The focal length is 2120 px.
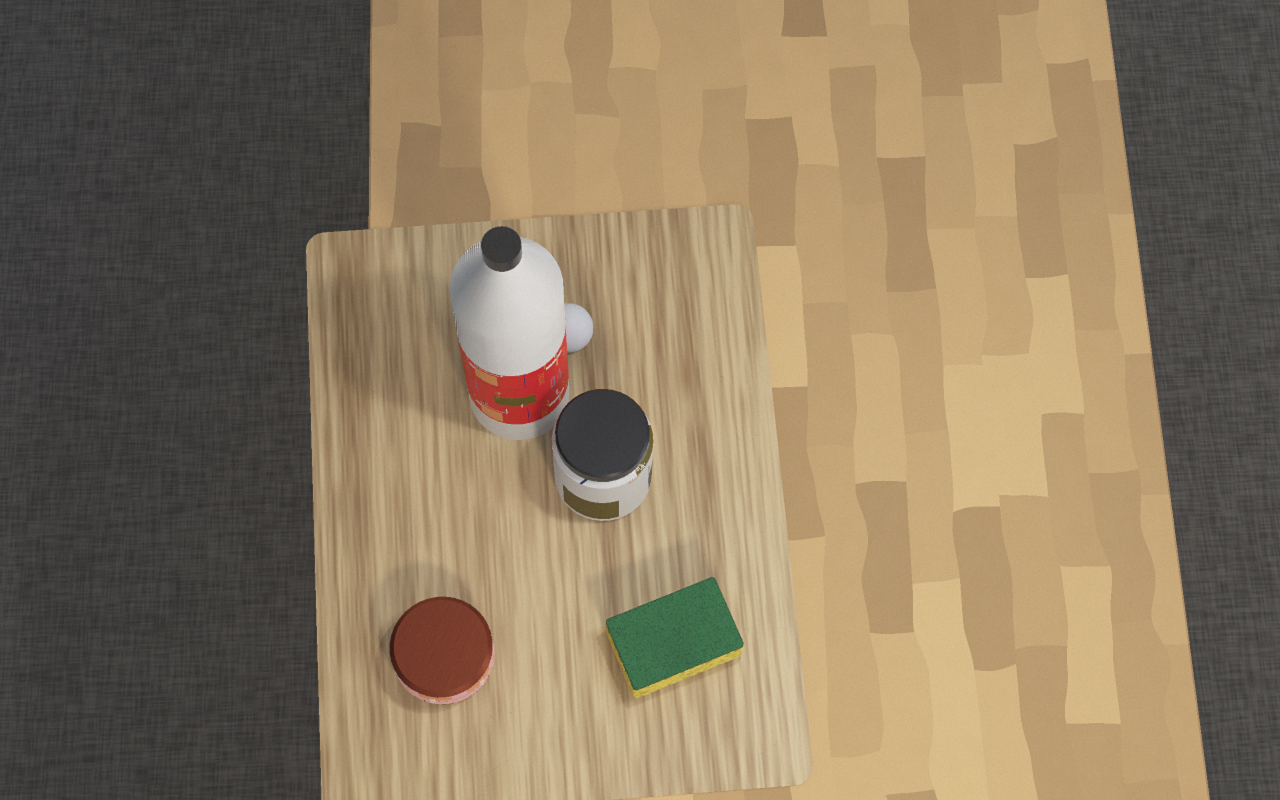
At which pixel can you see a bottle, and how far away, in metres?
(511,333), 1.620 metres

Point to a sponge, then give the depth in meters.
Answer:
(674, 637), 1.744 meters

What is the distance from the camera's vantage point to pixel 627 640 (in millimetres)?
1743

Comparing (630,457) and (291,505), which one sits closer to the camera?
(630,457)

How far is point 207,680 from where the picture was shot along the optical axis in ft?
8.73

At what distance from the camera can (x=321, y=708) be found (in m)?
1.76

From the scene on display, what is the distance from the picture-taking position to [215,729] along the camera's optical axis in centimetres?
264.0

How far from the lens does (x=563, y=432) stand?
1.72 m

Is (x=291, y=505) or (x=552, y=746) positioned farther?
(x=291, y=505)

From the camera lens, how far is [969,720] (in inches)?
69.37

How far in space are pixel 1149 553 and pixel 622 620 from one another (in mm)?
457

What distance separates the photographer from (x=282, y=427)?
277.9 centimetres

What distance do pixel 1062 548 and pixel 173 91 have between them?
161.8cm

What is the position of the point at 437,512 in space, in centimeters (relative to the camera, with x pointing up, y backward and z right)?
(-9.6, -181.9, -17.4)

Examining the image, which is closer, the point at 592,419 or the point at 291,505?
the point at 592,419

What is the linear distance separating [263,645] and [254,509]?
181mm

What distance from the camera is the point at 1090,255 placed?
6.267 feet

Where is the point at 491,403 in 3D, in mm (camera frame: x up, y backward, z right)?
(-3, -1769, -124)

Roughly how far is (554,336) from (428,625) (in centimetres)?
27.0
